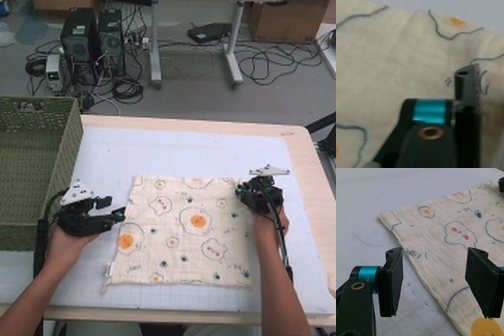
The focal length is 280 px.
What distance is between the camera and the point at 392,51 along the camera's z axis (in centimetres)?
12.8

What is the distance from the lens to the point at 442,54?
124 millimetres

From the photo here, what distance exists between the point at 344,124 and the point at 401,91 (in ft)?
0.078

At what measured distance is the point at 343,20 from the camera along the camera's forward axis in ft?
0.494

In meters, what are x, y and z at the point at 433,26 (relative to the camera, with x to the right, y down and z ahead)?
(0.007, -0.028, 0.137)

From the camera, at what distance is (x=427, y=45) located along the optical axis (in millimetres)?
128

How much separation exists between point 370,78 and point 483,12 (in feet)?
0.241

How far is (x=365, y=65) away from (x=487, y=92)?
0.053m

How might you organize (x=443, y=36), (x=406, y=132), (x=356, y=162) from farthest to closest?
(x=443, y=36)
(x=356, y=162)
(x=406, y=132)

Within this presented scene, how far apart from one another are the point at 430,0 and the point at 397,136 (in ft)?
0.337

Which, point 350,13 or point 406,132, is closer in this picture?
point 406,132

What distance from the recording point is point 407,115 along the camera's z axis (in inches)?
3.21

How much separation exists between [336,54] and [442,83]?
5.0 cm

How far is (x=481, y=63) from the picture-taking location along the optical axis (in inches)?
4.62

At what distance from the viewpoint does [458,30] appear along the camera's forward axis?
136 mm

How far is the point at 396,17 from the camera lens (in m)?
0.144

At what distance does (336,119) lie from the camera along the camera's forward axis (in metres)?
0.106

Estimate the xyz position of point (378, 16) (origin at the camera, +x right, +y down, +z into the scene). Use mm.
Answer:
(-21, -34, 146)

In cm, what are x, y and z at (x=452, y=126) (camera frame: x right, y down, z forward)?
(0.9, 1.2, 7.7)

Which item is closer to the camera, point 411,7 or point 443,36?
point 443,36

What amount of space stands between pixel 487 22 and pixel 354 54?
0.070 metres

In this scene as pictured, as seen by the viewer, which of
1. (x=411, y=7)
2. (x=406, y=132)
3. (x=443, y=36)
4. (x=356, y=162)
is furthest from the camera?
(x=411, y=7)
